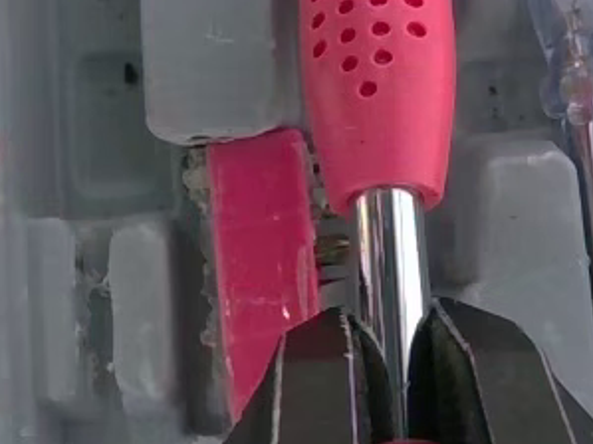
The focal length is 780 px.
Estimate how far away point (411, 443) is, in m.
0.083
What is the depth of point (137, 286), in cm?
12.7
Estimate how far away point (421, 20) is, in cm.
10.4
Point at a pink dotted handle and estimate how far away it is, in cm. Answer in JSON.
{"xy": [373, 26], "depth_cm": 10.3}
